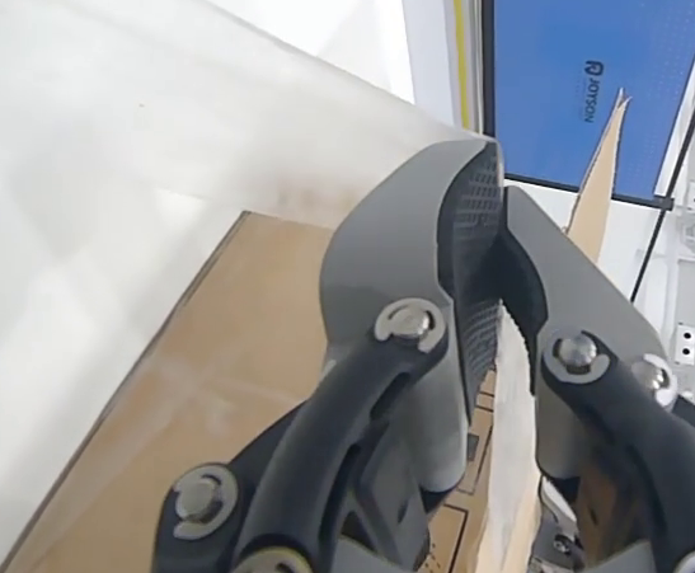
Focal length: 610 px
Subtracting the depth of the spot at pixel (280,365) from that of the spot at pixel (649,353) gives -192 mm.
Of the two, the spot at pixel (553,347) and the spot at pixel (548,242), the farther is the spot at pixel (548,242).
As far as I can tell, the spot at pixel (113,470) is 266 mm from the camera.
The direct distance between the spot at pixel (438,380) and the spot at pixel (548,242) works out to 36 mm.
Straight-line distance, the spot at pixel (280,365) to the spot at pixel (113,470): 71 mm.
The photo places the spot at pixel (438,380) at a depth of 90 mm.
